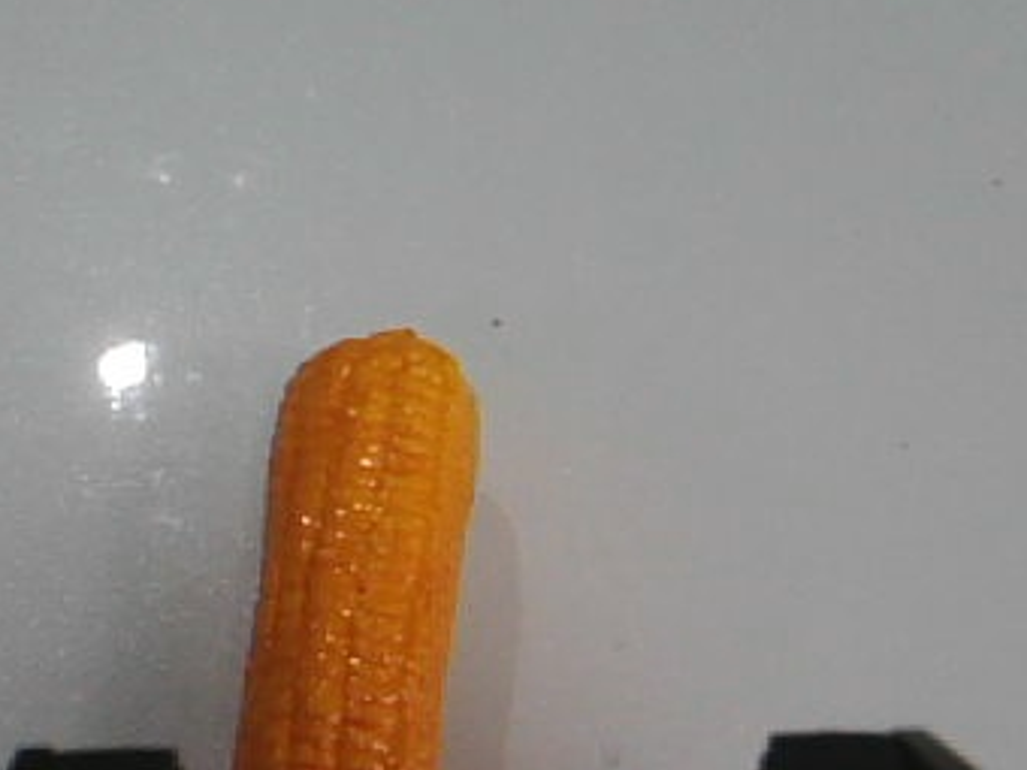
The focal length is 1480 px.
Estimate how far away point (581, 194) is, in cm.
38.5
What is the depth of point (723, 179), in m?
0.39
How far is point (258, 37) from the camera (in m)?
0.41
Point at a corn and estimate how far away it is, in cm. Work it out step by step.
Pixel: (373, 466)
Edges: (253, 654), (445, 677)
Apparent span = √((445 − 253)² + (677 − 654)²) = 193 px
True span ≈ 3.8 cm
Distance = focal length × true span ÷ apparent span = 1480 × 3.8 ÷ 193 = 29.1 cm
